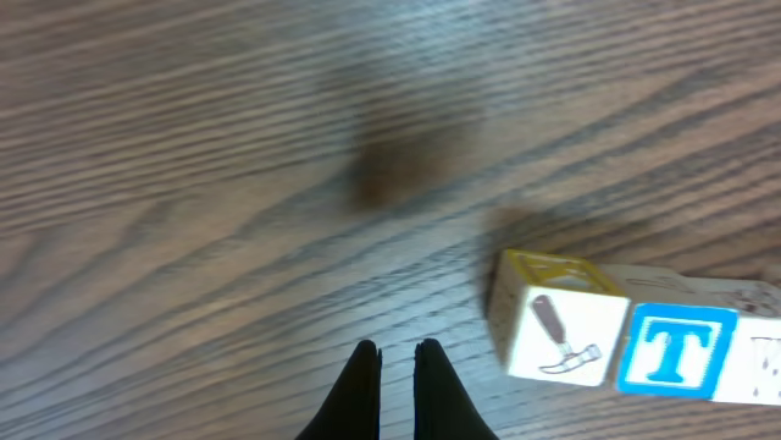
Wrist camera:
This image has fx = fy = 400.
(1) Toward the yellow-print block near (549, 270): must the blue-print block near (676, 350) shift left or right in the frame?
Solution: Left
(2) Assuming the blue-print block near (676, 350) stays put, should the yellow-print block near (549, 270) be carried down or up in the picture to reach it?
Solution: Down
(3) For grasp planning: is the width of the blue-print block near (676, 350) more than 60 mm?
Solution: No
